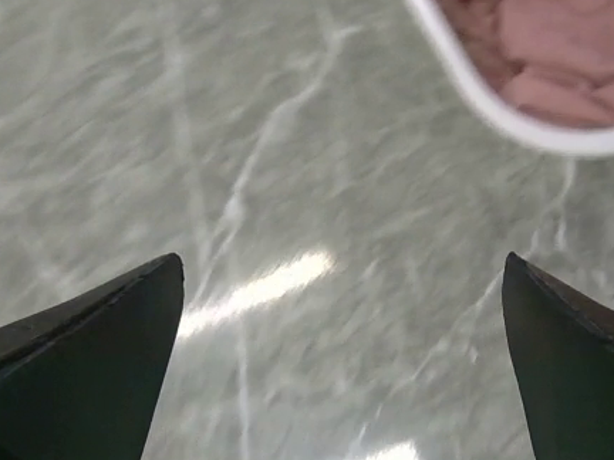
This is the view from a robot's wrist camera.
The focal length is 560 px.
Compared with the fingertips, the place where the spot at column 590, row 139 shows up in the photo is higher.
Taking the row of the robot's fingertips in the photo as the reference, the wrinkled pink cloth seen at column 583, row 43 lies above it.
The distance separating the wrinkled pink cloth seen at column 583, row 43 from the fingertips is 219 millimeters.
